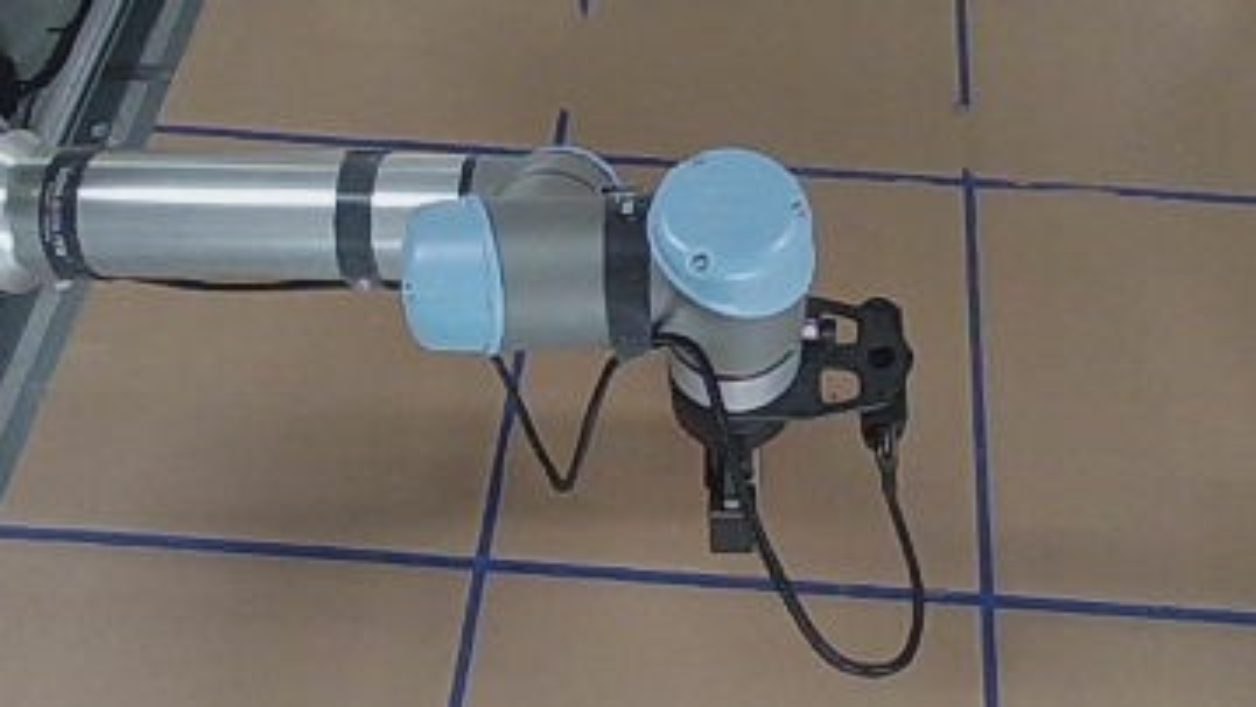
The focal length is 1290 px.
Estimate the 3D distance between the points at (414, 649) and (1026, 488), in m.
0.50
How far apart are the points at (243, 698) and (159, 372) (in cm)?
30.2
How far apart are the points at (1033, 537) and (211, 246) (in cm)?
66.3
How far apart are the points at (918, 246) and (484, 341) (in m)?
0.66
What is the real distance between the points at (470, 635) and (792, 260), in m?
0.56
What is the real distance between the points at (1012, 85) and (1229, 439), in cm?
41.1
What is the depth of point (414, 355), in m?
1.13
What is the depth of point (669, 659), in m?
0.98
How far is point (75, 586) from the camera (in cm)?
101.5
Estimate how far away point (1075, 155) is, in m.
1.26
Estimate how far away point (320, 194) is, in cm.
72.3
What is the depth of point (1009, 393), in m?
1.11
